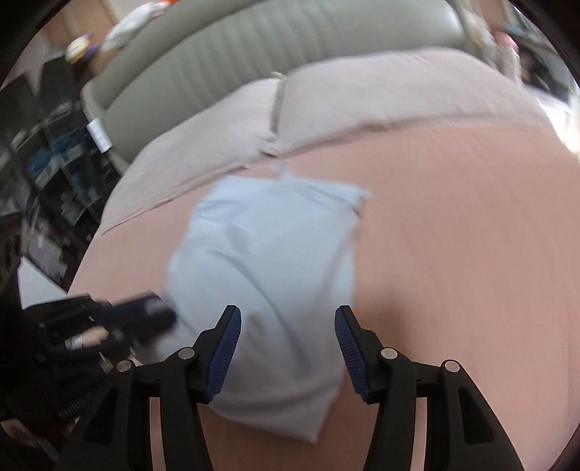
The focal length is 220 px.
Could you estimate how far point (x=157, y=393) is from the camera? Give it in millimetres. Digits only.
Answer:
59
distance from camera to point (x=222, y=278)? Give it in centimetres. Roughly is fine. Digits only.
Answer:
19
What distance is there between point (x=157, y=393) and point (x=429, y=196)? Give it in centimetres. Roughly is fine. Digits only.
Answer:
25
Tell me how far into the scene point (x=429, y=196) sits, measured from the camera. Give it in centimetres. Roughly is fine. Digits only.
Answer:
19
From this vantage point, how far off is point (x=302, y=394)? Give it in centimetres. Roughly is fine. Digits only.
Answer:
13
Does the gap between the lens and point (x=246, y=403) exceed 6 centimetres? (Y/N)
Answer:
Y
